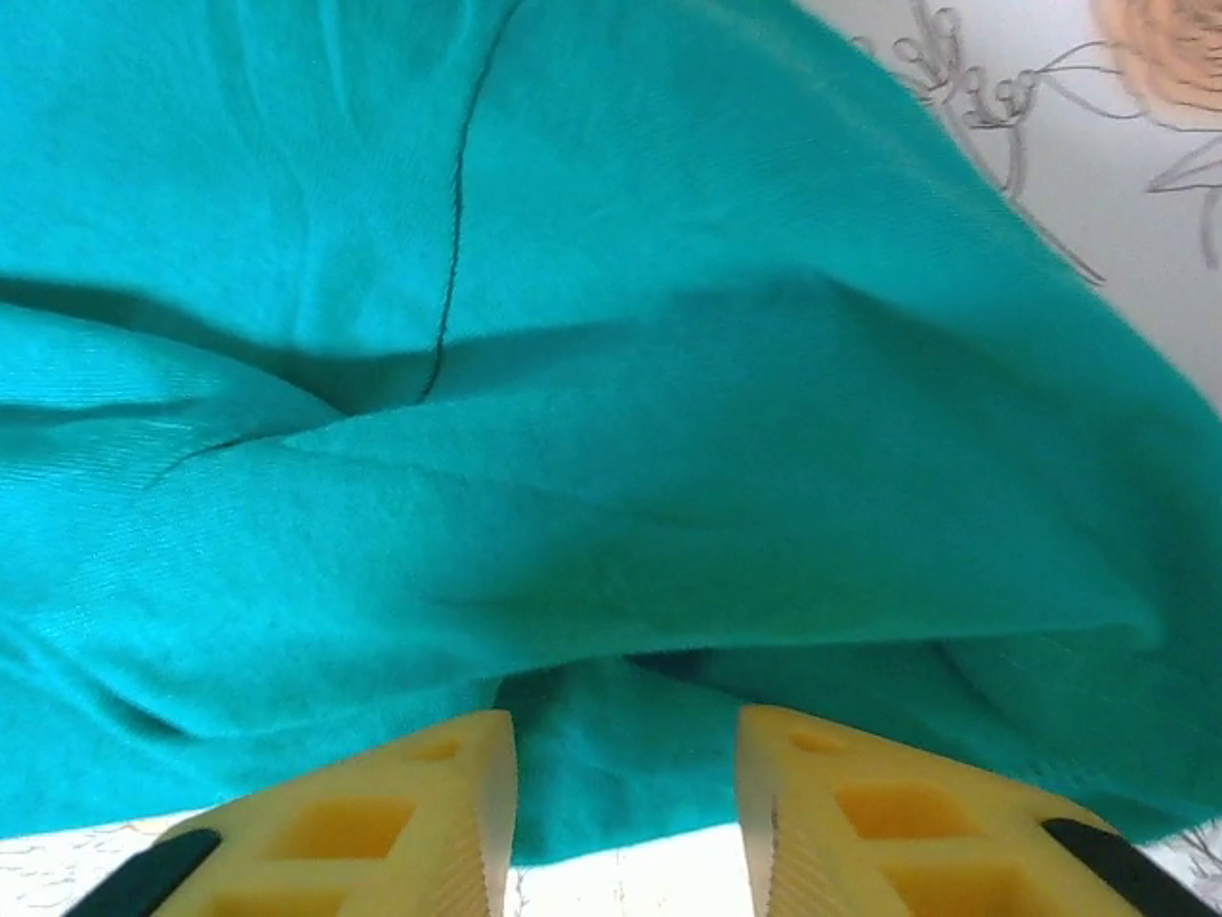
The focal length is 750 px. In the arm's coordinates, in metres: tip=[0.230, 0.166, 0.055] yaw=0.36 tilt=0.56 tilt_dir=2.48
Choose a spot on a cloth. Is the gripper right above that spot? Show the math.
Cloth: at (554, 459)
Going straight down, the gripper lands at: (664, 698)
Offset right in the picture ≈ -0.011 m
Offset up in the picture ≈ 0.036 m
Picture right, in the arm's axes = (cos(yaw), sin(yaw)) = (cos(0.36), sin(0.36)) = (0.936, 0.352)
Picture up, in the arm's axes = (-sin(yaw), cos(yaw)) = (-0.352, 0.936)
Move = offset right · picture right + offset up · picture up = -0.011 · (0.936, 0.352) + 0.036 · (-0.352, 0.936) = (-0.023, 0.030) m
Goal = tip + move = (0.230, 0.166) + (-0.023, 0.030) = (0.207, 0.196) m
Length of the move = √((-0.023)² + 0.030²) = 0.038 m
Lined up (within 0.02 m)? 0.038 ≥ 0.02, so no
